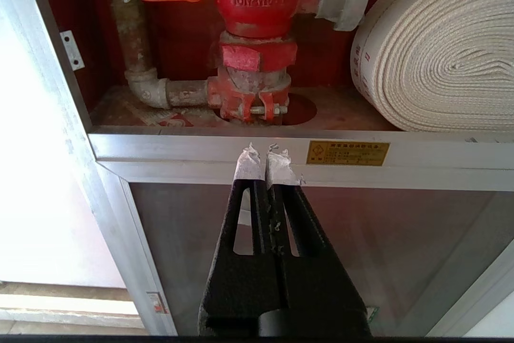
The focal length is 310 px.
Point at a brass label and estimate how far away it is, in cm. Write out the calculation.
Pixel: (347, 152)
Edge pixels: (307, 152), (386, 154)
Size in the image = √((386 - 307)² + (154 - 152)²) = 79 px
Physical size ≈ 9.1 cm
Distance from the camera = focal length × physical size / size in the image = 310 × 9.1 / 79 = 35.7 cm
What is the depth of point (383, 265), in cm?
50.6
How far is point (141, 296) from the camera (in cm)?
61.7
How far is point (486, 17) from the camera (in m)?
0.296
